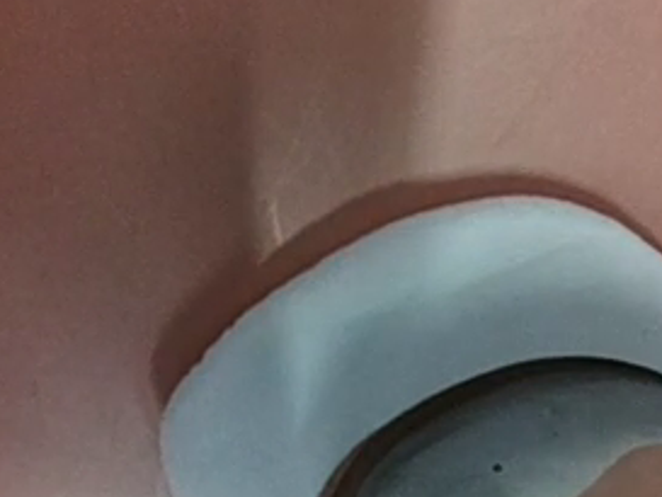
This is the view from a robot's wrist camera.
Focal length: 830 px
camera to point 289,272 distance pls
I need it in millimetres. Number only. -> 86
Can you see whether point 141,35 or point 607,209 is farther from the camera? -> point 607,209
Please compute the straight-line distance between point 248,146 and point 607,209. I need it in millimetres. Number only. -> 42
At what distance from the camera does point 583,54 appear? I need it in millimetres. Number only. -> 81
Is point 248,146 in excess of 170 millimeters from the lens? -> No.
